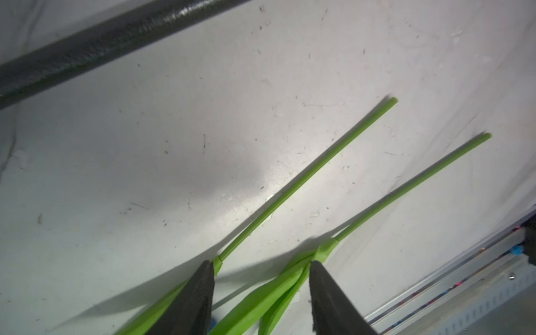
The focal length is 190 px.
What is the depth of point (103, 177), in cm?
11.2
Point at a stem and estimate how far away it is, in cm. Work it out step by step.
Pixel: (373, 116)
Edge pixels: (218, 257), (394, 97)
Apparent span = √((394 − 218)² + (257 − 97)²) = 238 px
Actual span ≈ 17.2 cm
Distance from the camera = focal length × actual span / apparent span = 190 × 17.2 / 238 = 13.7 cm
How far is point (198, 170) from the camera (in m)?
0.123
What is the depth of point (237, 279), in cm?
15.3
